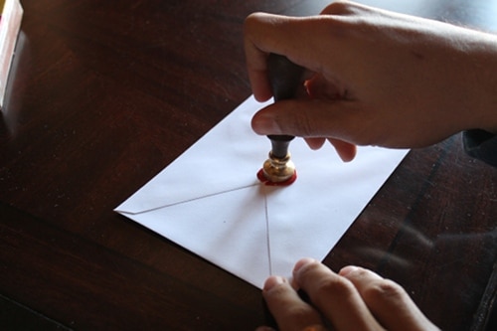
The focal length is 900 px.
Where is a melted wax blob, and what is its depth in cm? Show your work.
Pixel: (275, 184)
Edges: (257, 178), (294, 180)
Apparent size = √((294 − 257)² + (180 − 178)²) = 37 px
Real size ≈ 2.5 cm
Distance = focal length × real size / apparent size = 900 × 2.5 / 37 = 60.8 cm
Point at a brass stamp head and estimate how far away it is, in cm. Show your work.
Pixel: (278, 168)
Edges: (262, 169), (294, 168)
Apparent size = √((294 − 262)² + (169 − 168)²) = 32 px
Real size ≈ 2.2 cm
Distance = focal length × real size / apparent size = 900 × 2.2 / 32 = 61.9 cm
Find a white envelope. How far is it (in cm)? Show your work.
Pixel: (254, 208)
Edges: (115, 210), (382, 184)
Apparent size = √((382 − 115)² + (210 − 184)²) = 268 px
Real size ≈ 17.7 cm
Distance = focal length × real size / apparent size = 900 × 17.7 / 268 = 59.4 cm
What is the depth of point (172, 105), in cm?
65.0
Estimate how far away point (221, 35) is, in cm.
71.7
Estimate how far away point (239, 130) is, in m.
0.645
